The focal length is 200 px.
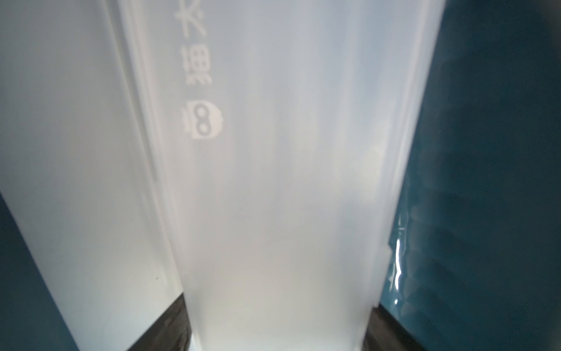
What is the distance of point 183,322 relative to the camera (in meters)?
0.078

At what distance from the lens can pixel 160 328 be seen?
0.068 metres

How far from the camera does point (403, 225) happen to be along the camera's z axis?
0.137 meters

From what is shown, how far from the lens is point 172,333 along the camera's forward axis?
7.1 centimetres

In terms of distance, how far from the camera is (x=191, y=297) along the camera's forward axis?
3.44 inches

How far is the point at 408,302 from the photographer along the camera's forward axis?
0.498 feet

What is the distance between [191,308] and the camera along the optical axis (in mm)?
85

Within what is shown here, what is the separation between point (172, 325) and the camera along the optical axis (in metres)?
0.072

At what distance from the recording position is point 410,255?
142 mm
